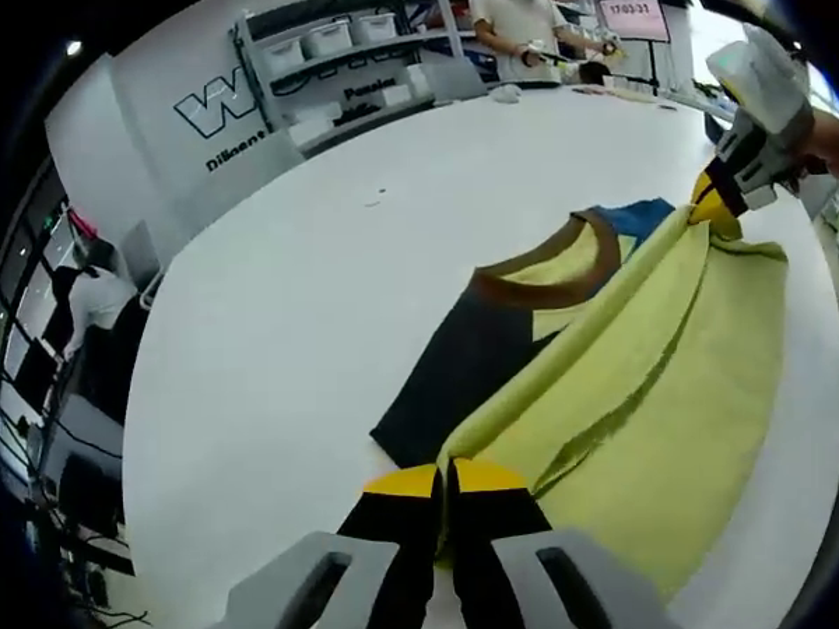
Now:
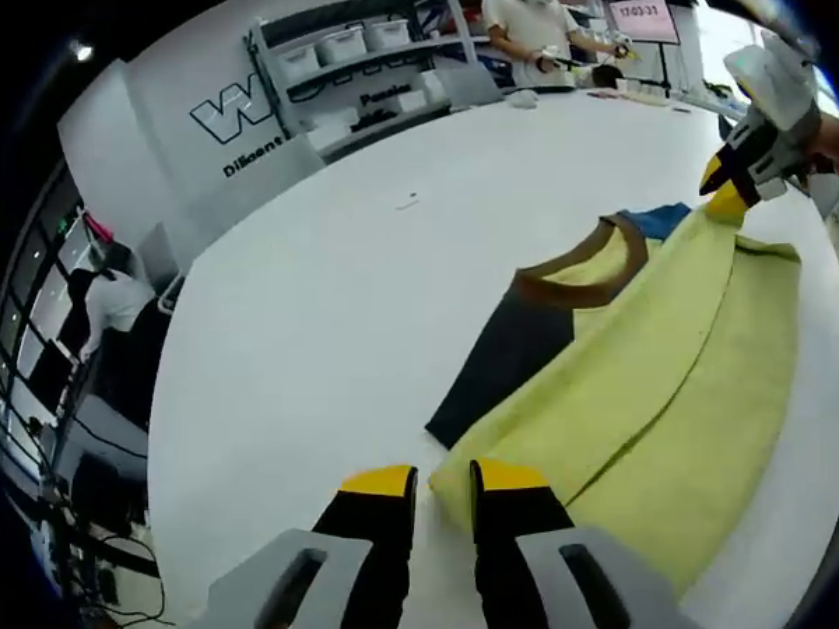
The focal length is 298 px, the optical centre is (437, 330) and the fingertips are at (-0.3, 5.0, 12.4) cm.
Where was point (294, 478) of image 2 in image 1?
[260, 480]
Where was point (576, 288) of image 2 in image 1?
[538, 288]
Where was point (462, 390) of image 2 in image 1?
[412, 394]
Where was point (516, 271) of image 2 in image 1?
[475, 270]
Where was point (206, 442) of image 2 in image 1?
[182, 442]
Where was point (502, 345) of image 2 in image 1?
[457, 347]
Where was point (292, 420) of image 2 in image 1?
[258, 420]
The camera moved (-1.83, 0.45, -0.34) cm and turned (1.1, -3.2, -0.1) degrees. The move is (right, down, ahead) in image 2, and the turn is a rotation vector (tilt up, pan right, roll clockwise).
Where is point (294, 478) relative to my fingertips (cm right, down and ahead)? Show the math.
Match in image 1: (260, 480)
Lens distortion: too large to triangulate
Depth ≈ 15.7 cm
Right of the camera ≈ -9.1 cm
Down from the camera ≈ 9.4 cm
Offset = (right, down, depth) - fingertips = (-9.1, 9.4, 15.7) - (-0.3, 5.0, 12.4) = (-8.8, 4.4, 3.3) cm
Would closing now pinch that exact spot? no
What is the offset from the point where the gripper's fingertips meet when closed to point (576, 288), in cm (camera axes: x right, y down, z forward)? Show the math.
Match in image 1: (538, 288)
Lens distortion: too large to triangulate
Depth ≈ 18.7 cm
Right of the camera ≈ 9.6 cm
Down from the camera ≈ -2.9 cm
Offset = (right, down, depth) - fingertips = (9.6, -2.9, 18.7) - (-0.3, 5.0, 12.4) = (9.9, -7.9, 6.3) cm
Would closing now pinch that exact spot? no
